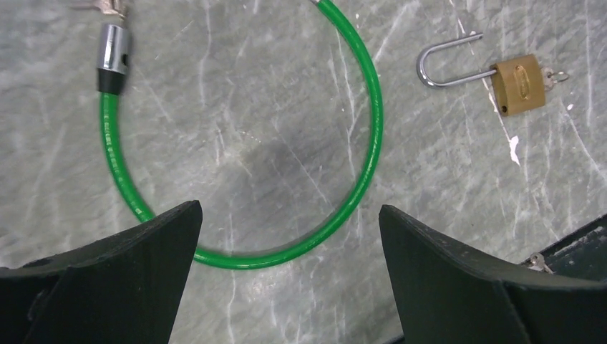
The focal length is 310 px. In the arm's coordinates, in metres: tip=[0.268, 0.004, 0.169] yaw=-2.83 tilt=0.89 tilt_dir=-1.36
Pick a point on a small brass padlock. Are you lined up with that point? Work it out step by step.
Small brass padlock: at (523, 80)
Where the gripper would land, going straight down: (277, 190)
Offset right in the picture ≈ 0.254 m
Offset up in the picture ≈ 0.117 m
Picture right, in the arm's axes = (cos(yaw), sin(yaw)) = (cos(-2.83), sin(-2.83)) = (-0.952, -0.307)
Picture up, in the arm's axes = (-sin(yaw), cos(yaw)) = (0.307, -0.952)
Move = offset right * picture right + offset up * picture up = 0.254 * (-0.952, -0.307) + 0.117 * (0.307, -0.952) = (-0.206, -0.189) m
New position = tip + move = (0.268, 0.004) + (-0.206, -0.189) = (0.062, -0.185) m
Distance to move = sqrt((-0.206)^2 + (-0.189)^2) = 0.280 m
Lined up (within 0.02 m)? 0.280 >= 0.02, so no
